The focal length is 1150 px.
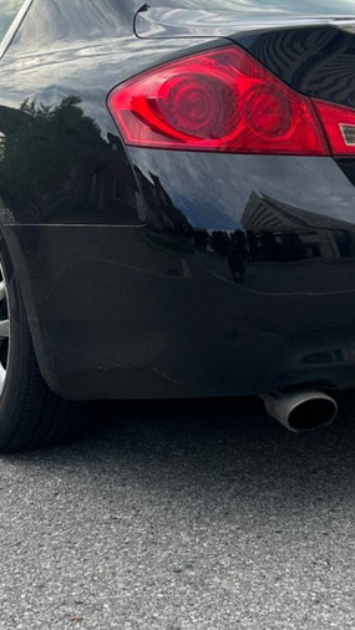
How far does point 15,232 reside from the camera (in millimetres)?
3095

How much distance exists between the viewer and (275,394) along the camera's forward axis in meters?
2.72

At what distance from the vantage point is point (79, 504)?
9.97 feet

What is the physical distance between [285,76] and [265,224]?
36cm

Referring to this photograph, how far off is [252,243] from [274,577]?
0.74 m

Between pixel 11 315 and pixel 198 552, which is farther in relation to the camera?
pixel 11 315

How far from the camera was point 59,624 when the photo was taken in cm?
239

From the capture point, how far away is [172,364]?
9.01 ft

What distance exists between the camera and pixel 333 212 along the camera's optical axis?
2638 millimetres

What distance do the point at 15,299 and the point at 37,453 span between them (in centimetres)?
50

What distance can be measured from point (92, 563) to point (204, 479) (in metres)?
0.56

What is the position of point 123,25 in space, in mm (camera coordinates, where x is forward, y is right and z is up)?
(3052, -146, 781)

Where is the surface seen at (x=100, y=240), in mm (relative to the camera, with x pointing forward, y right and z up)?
(2830, -190, 183)

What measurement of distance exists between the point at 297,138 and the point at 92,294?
0.65 m

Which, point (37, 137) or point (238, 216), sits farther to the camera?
point (37, 137)

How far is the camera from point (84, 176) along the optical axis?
2.87 metres

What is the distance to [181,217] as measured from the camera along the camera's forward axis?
8.69ft

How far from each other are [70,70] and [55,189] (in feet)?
1.13

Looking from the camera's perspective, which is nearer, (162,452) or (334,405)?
(334,405)

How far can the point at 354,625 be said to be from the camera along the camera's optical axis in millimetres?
2324

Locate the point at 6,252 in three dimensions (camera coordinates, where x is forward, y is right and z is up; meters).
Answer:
(3.17, -0.47, 0.17)
